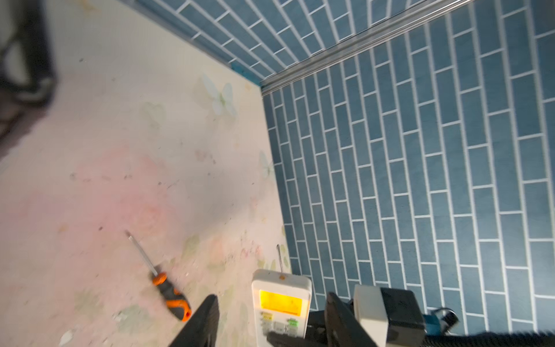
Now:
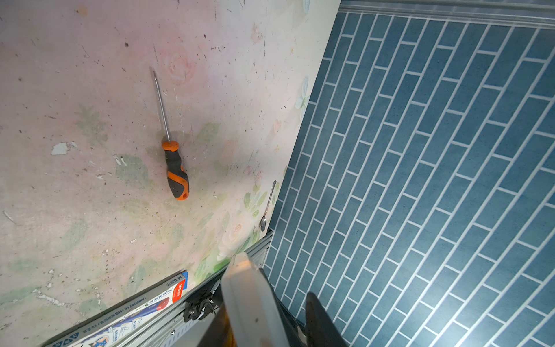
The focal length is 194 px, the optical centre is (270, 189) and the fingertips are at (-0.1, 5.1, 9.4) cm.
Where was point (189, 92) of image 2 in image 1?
[162, 227]
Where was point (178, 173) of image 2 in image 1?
[174, 298]
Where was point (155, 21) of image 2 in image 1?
[118, 200]
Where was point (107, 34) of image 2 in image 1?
[84, 231]
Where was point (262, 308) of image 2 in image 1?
out of view
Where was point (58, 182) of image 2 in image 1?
out of view
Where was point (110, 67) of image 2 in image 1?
[92, 251]
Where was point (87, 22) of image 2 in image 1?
[68, 233]
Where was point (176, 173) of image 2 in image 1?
[172, 298]
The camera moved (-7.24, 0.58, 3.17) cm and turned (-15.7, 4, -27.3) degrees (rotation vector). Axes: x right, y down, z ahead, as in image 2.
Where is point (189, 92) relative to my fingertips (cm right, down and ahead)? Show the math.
Same point in image 1: (162, 227)
Lens distortion: small
Corrected for the turn = (162, 227) rotated by (15.7, -4, 27.3) degrees = (148, 115)
Disparity in x = 148 - 189 = -41 px
Pixels from centre = 148 - 270 = -122 px
Depth = (focal length * move right - pixels from centre * move ahead) / disparity = (194 * (-7.24) - (-122) * 3.17) / (-41) = (-1404.56 - (-386.74)) / (-41) = -1017.82 / (-41) = 24.8 cm
Right of the camera: about -10.4 cm
Down from the camera: about -11.6 cm
From the fingertips = (right, down, depth) - fingertips = (-10.4, -11.6, 24.8) - (-0.1, 5.1, 9.4) = (-10.3, -16.7, 15.4) cm
Would closing now pinch that exact spot? no
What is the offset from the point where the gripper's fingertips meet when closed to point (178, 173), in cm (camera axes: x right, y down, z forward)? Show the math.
Same point in image 1: (174, 298)
Lens distortion: small, but non-square pixels can throw off triangulation
Estimated depth: about 26.1 cm
Right of the camera: about -12.3 cm
Down from the camera: about -2.0 cm
From the fingertips = (right, down, depth) - fingertips = (-12.3, -2.0, 26.1) - (-0.1, 5.1, 9.4) = (-12.2, -7.1, 16.7) cm
Would closing now pinch that exact spot? no
